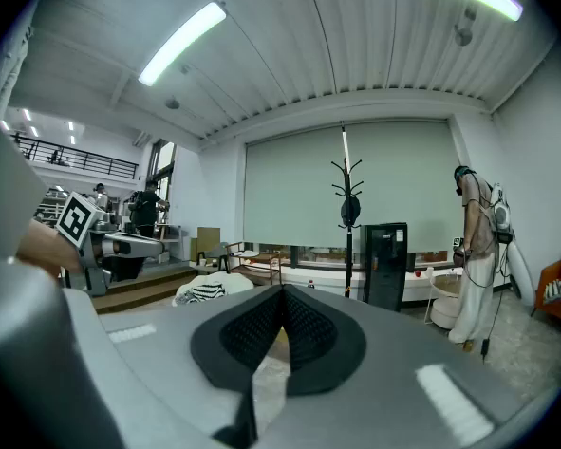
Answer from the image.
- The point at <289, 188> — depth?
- 203.5 centimetres
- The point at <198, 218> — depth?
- 263.2 centimetres
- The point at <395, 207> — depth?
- 144.3 centimetres
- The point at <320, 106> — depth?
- 150.8 centimetres
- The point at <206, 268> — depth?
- 185.8 centimetres
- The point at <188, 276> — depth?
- 225.4 centimetres
